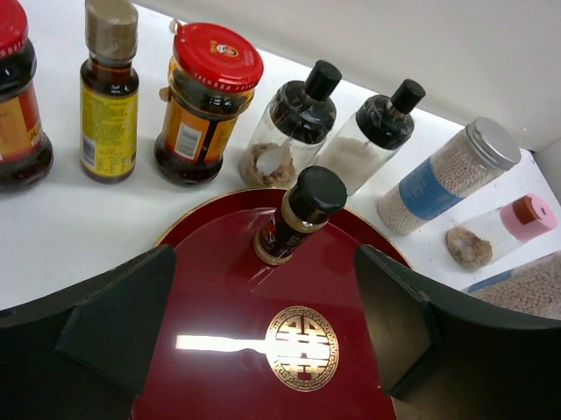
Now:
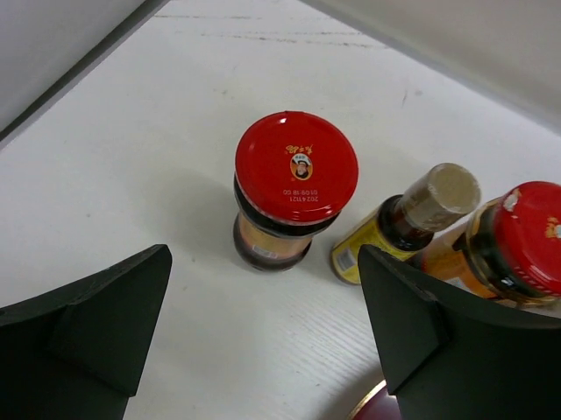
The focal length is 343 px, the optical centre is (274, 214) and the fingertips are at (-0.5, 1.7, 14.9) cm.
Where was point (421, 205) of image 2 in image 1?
[98, 34]
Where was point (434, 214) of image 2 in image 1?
[106, 35]
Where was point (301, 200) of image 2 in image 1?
out of view
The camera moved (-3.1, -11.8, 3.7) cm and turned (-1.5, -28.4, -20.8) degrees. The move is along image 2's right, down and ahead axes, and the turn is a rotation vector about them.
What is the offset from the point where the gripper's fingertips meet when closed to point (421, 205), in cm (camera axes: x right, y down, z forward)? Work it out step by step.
Same point in image 1: (98, 34)
Lens distortion: small
Without the rotation = (98, 34) rotated by (1.5, 28.4, 20.8) degrees = (347, 17)
Parallax in y = 17 - 205 = -188 px
Pixels from centre = 17 - 214 = -197 px
Depth = (focal length × move down - pixels from centre × move ahead) / parallax = (343 × (-11.8) - (-197) × 3.7) / (-188) = (-4047.4 - (-728.9)) / (-188) = -3318.5 / (-188) = 17.7 cm
Right of the camera = (x - centre x) × depth / focal length = (421 - 274) × 17.7 / 343 = 7.6 cm
Down from the camera = (y - centre y) × depth / focal length = (205 - 214) × 17.7 / 343 = -0.5 cm
From the fingertips = (right, down, depth) - fingertips = (7.6, -0.5, 17.7) - (-0.5, 1.7, 14.9) = (8.1, -2.2, 2.8) cm
If I closed now, would that point be between the fingertips? no
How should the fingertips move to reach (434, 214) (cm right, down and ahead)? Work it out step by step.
Same point in image 1: (106, 35)
Lens distortion: small
Without the rotation = (106, 35) rotated by (1.5, 28.4, 20.8) degrees = (354, 19)
Parallax in y = 19 - 214 = -195 px
Pixels from centre = 19 - 214 = -195 px
Depth = (focal length × move down - pixels from centre × move ahead) / parallax = (343 × (-11.8) - (-195) × 3.7) / (-195) = (-4047.4 - (-721.5)) / (-195) = -3325.9 / (-195) = 17.1 cm
Right of the camera = (x - centre x) × depth / focal length = (434 - 274) × 17.1 / 343 = 8.0 cm
Down from the camera = (y - centre y) × depth / focal length = (214 - 214) × 17.1 / 343 = 0.0 cm
From the fingertips = (right, down, depth) - fingertips = (8.0, 0.0, 17.1) - (-0.5, 1.7, 14.9) = (8.5, -1.7, 2.2) cm
If I closed now, would that point be between the fingertips? no
